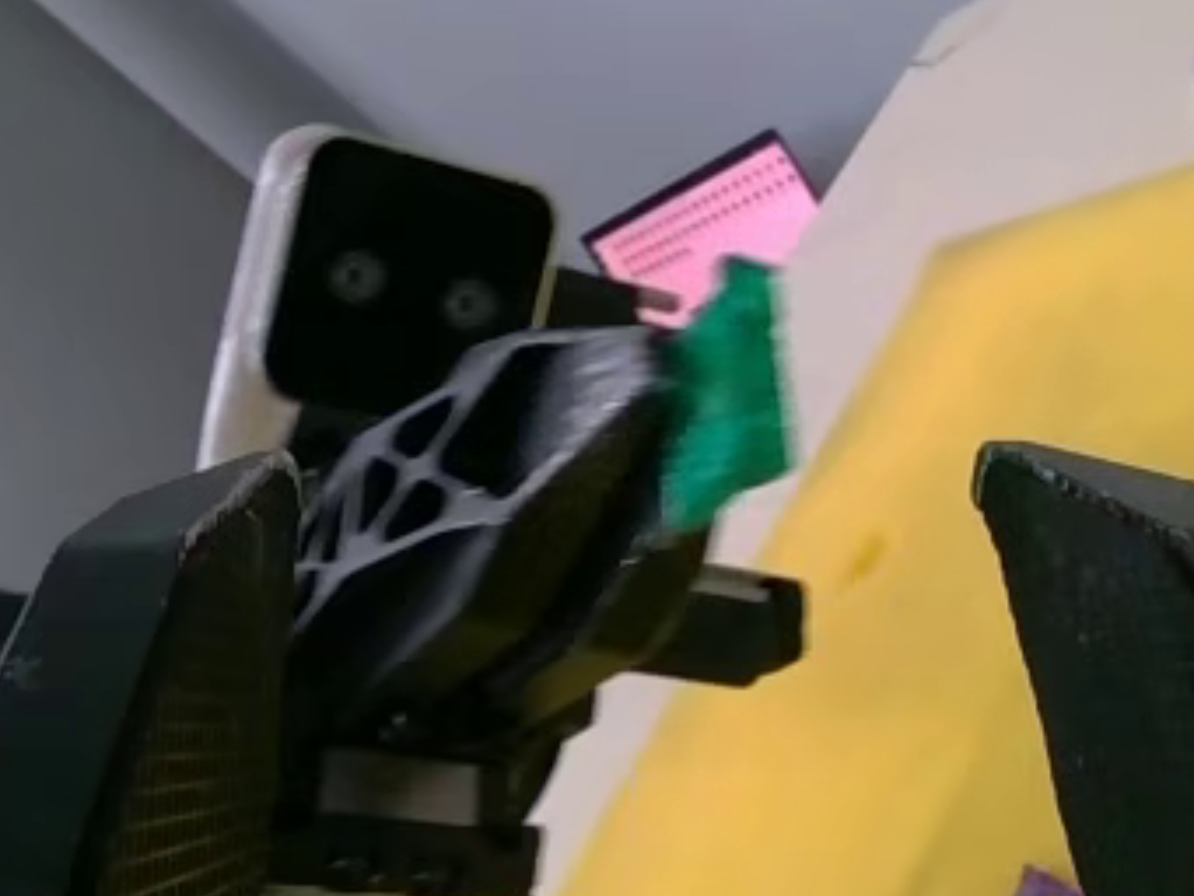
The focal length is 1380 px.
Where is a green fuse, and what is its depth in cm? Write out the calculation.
Pixel: (733, 442)
Opposite edges: (726, 264), (726, 502)
Span in the image = 502 - 264 = 238 px
Physical span: about 1.8 cm
Distance = focal length * physical span / span in the image = 1380 * 1.8 / 238 = 10.4 cm
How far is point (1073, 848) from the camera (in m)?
0.093
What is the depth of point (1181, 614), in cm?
7.4
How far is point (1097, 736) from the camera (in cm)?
8.8
